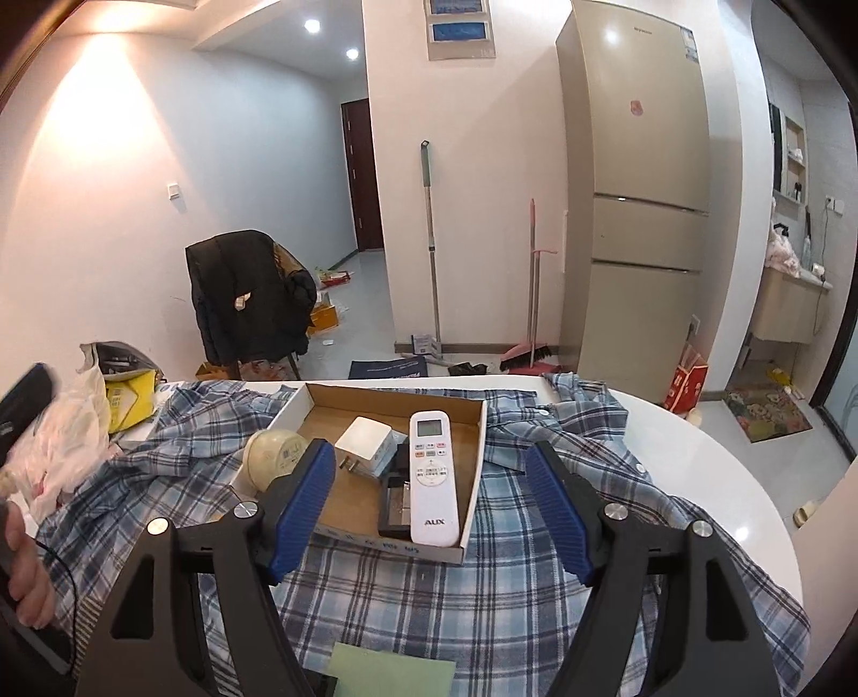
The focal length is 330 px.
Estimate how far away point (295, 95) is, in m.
2.362
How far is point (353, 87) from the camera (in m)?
3.105
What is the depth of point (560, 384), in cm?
42.8
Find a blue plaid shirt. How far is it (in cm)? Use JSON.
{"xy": [502, 613], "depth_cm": 20.1}
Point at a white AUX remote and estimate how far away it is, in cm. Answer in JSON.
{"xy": [433, 504], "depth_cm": 26.5}
